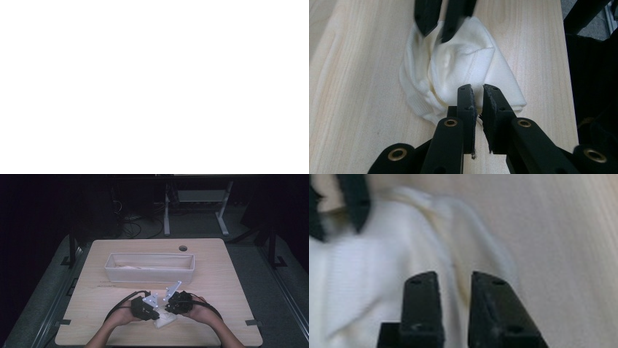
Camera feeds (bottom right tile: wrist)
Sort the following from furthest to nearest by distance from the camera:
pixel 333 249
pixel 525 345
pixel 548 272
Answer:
pixel 548 272
pixel 333 249
pixel 525 345

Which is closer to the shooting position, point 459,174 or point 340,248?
point 340,248

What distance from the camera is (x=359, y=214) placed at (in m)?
0.100

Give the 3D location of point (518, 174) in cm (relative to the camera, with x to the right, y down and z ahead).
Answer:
(2.4, -3.9, 17.5)

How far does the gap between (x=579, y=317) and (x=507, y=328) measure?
0.324 ft

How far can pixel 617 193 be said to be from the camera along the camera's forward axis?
17.9 cm

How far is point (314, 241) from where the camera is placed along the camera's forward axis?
10.5 cm

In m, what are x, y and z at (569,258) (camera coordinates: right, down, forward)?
(0.045, -0.001, 0.167)

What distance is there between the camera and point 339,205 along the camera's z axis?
0.158 m

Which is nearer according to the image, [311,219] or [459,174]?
[311,219]

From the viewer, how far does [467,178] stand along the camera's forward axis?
171mm

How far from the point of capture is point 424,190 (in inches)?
6.54

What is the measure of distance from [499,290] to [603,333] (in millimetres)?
93

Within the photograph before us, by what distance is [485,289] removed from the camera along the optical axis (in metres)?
0.086

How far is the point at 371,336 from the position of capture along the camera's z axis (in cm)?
9.9

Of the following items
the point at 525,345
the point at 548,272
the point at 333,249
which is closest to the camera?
the point at 525,345

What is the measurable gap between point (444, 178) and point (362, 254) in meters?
0.076

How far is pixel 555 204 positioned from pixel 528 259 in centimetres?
3.0

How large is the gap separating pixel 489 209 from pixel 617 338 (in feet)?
0.250

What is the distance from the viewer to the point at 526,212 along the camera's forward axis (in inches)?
6.71

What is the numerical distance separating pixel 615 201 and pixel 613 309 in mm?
49

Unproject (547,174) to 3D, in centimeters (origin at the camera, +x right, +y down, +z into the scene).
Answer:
(3.7, -3.9, 17.7)

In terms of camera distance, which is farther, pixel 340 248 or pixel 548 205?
pixel 548 205
